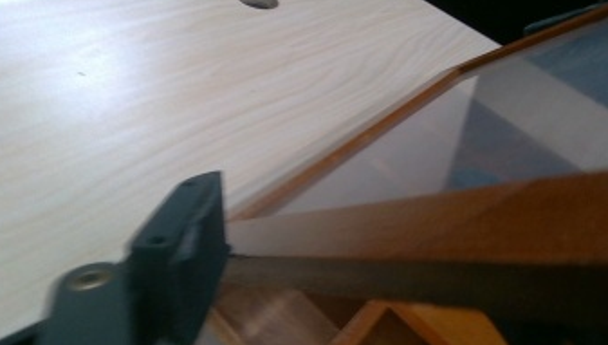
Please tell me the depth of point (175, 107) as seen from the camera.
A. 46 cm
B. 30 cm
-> B
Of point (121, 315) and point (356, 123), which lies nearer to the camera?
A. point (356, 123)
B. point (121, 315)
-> B
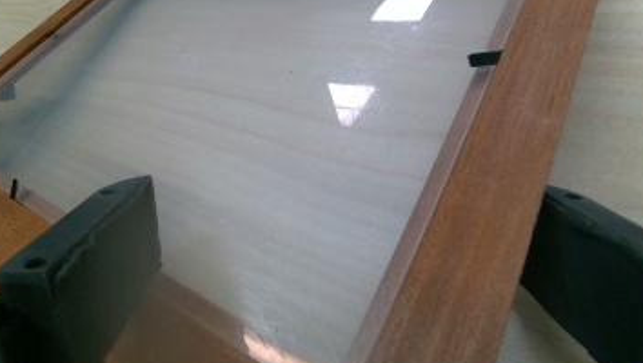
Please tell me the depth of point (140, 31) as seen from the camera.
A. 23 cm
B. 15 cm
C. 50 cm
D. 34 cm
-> A
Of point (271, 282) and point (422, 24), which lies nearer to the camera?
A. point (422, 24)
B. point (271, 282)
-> B
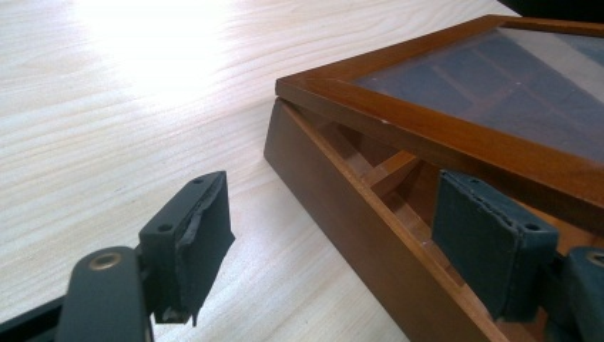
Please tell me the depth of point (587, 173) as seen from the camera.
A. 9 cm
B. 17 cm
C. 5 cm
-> A
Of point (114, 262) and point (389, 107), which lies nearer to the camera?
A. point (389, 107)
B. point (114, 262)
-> B
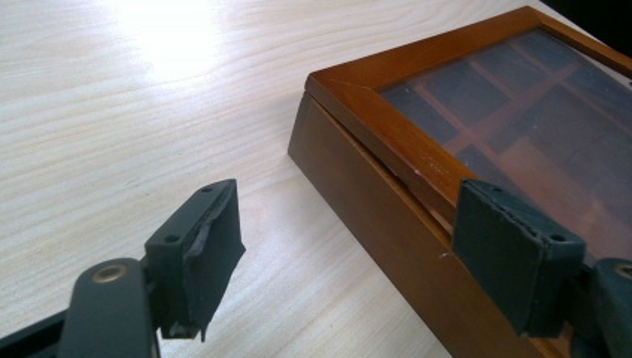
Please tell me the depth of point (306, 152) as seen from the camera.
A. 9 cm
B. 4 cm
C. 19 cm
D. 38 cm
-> C
